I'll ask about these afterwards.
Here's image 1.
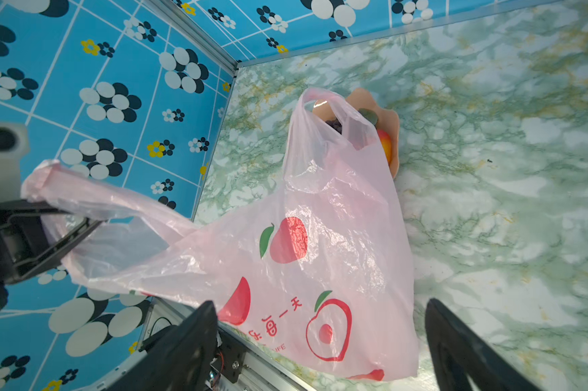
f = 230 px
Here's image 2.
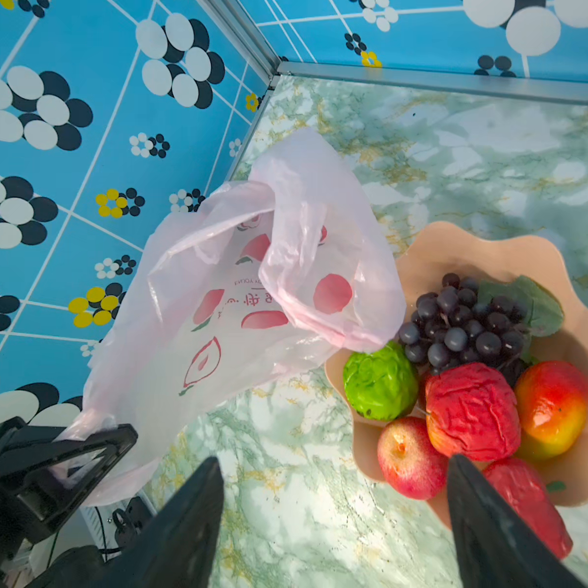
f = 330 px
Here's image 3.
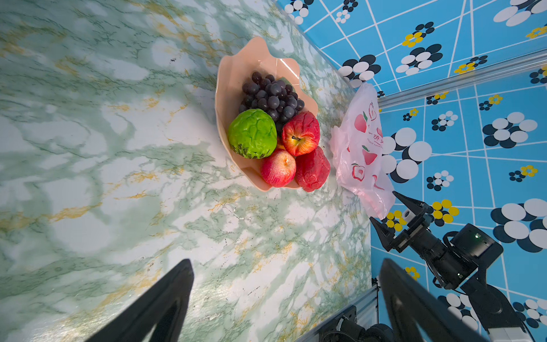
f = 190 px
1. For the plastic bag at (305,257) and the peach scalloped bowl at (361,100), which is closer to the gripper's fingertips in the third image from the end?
The plastic bag
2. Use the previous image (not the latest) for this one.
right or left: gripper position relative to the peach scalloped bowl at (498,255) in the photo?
Left
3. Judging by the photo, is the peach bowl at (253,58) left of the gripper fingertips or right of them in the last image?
Left
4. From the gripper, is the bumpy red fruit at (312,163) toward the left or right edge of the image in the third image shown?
Right
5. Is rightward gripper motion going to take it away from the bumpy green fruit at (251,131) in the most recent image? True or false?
True
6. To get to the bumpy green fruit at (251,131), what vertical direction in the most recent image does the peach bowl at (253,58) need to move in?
Down
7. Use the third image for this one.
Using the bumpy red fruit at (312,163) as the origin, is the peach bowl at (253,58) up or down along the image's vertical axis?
Up
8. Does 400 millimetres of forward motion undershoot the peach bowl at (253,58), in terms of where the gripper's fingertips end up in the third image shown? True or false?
False
